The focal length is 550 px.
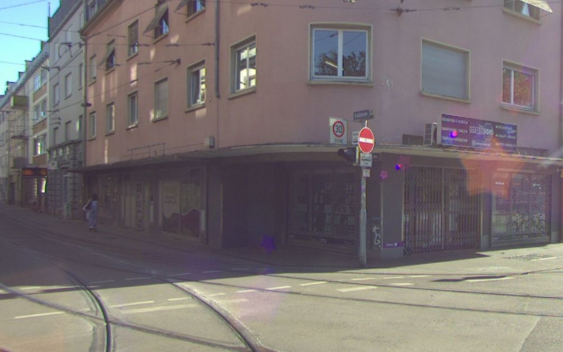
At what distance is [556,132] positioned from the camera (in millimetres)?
19632

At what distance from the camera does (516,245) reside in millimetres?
16898

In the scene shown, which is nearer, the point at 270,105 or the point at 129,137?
the point at 270,105

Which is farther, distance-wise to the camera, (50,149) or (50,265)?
(50,149)

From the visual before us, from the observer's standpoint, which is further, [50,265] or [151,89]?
[151,89]

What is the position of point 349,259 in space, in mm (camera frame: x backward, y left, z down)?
(-13614, -1684, 1993)

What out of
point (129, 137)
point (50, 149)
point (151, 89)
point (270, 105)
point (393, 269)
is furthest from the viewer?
point (50, 149)

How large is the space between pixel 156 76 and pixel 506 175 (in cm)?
1486

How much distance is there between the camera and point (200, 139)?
19.5m

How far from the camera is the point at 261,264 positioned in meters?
12.1

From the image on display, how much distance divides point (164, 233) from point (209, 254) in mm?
7047

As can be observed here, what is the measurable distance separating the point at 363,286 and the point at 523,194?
1181 cm

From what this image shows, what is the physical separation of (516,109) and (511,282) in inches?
429

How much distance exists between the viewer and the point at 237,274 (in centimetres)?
1048

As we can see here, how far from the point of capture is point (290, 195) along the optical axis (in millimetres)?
18596

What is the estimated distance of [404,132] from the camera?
15.7 m

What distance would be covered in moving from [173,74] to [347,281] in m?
14.4

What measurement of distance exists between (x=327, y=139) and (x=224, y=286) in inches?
214

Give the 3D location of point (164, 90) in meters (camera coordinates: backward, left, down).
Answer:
(-23.08, 4.68, -3.31)

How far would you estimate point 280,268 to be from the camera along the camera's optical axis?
37.1ft

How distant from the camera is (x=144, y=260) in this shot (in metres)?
13.1

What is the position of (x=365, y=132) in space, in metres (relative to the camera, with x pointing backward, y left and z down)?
(-13.05, -1.99, -1.00)

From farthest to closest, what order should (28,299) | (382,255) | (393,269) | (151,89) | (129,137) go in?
1. (129,137)
2. (151,89)
3. (382,255)
4. (393,269)
5. (28,299)
